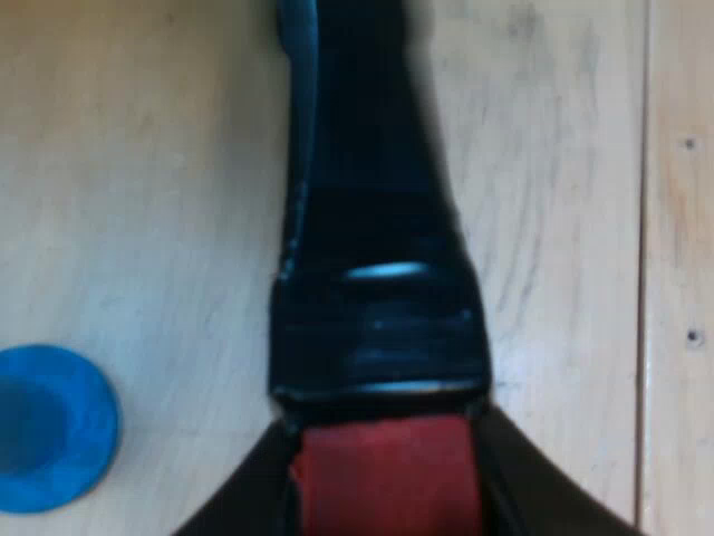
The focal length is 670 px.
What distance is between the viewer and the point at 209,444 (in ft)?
0.705

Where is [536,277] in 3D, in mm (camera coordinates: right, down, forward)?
(58, -3, 231)

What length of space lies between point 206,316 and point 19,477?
71 mm

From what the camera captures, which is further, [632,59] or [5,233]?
[632,59]

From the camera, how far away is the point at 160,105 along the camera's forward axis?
242 millimetres

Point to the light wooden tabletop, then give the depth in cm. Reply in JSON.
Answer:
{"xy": [558, 134], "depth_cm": 24.4}

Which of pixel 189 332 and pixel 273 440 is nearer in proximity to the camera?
pixel 273 440

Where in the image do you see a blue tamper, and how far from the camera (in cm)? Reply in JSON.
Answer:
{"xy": [50, 430], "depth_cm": 18.9}

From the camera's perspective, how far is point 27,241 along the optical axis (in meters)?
0.229

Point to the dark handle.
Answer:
(368, 223)

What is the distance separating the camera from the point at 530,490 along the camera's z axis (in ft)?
0.265

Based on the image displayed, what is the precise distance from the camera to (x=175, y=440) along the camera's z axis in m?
0.215

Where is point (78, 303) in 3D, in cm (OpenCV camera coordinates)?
(-9.5, 0.6, 22.5)

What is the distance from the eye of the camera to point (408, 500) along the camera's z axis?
8.0 centimetres

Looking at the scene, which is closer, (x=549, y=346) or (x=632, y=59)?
(x=549, y=346)

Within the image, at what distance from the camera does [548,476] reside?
85 mm

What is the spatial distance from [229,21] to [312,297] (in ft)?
0.641

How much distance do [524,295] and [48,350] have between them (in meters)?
0.153

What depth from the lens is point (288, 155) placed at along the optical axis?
0.239 m
